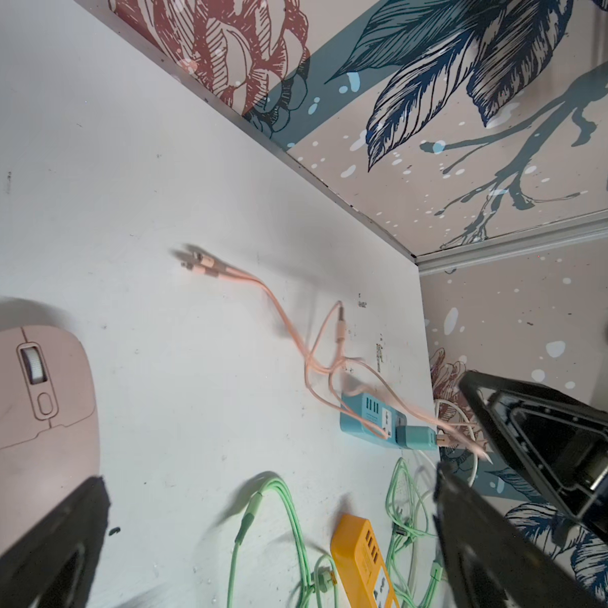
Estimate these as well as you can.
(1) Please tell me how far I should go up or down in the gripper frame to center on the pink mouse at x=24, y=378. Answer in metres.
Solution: down by 0.020 m
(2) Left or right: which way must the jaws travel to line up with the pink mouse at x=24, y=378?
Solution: left
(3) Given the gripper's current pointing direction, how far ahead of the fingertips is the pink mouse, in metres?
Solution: approximately 0.070 m
